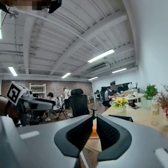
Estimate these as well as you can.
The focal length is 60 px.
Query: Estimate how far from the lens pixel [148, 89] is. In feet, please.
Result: ~1.7 ft
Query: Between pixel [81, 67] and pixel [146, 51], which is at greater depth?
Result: pixel [81, 67]
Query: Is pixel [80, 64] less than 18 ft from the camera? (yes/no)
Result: yes
